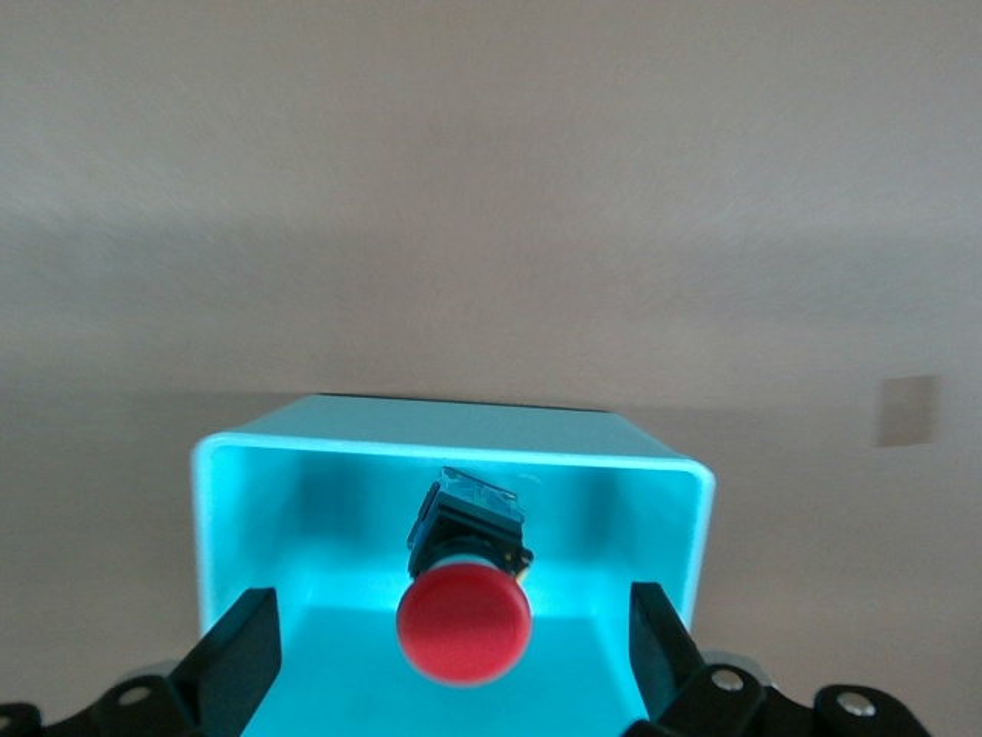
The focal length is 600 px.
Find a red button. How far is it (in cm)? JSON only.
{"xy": [465, 618], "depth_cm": 13.9}
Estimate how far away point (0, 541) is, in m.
0.235
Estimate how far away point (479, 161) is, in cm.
21.2
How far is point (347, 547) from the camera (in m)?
0.241
